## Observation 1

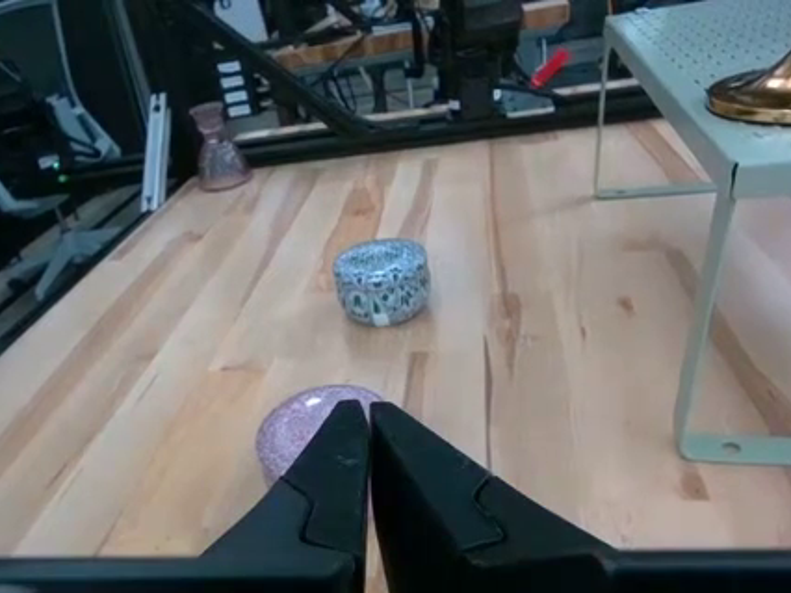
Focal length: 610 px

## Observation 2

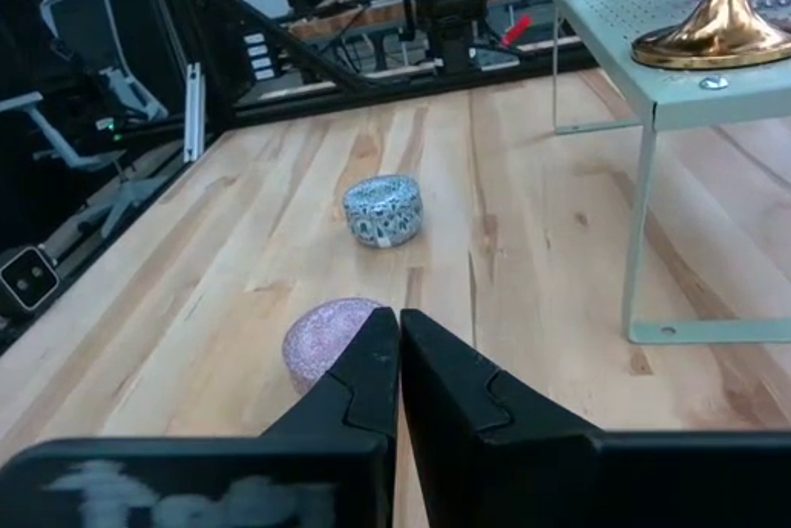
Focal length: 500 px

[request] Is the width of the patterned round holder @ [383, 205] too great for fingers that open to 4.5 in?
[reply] Nope
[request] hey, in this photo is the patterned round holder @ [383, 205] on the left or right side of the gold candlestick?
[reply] Left
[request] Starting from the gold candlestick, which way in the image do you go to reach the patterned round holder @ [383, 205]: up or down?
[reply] Down
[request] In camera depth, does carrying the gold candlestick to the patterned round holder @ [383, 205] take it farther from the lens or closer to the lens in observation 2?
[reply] Farther
